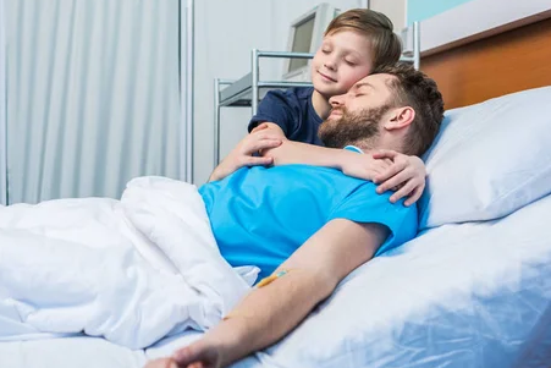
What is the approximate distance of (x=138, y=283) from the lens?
0.83 m

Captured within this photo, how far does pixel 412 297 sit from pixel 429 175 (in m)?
0.40

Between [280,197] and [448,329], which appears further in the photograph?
[280,197]

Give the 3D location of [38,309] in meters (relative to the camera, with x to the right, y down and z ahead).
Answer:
(-0.30, 0.16, 0.80)

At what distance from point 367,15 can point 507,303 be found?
3.25 feet

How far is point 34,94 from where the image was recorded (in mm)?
3046

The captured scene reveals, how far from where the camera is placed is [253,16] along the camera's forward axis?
3271 millimetres

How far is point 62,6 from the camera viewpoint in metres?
3.08

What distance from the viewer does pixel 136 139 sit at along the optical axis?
10.4ft

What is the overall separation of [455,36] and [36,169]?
2077mm

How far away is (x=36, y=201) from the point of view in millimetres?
3022

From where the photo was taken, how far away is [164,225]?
954mm

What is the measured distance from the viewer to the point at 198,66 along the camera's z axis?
3.23 meters

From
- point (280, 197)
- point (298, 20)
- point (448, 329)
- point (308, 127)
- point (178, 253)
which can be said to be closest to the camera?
point (448, 329)

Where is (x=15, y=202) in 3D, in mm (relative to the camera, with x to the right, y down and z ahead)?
(-1197, 84, 2959)

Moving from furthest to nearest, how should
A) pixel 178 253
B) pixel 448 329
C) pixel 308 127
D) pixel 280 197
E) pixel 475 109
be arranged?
pixel 308 127, pixel 475 109, pixel 280 197, pixel 178 253, pixel 448 329

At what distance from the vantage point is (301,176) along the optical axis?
1126 millimetres

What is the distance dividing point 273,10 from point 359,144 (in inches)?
86.3

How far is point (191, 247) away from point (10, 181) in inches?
92.9

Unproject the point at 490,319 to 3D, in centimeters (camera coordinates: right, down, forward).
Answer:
(25, 16, 77)

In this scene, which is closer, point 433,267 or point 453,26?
point 433,267

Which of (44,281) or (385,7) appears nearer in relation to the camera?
(44,281)

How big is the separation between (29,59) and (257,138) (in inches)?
84.1
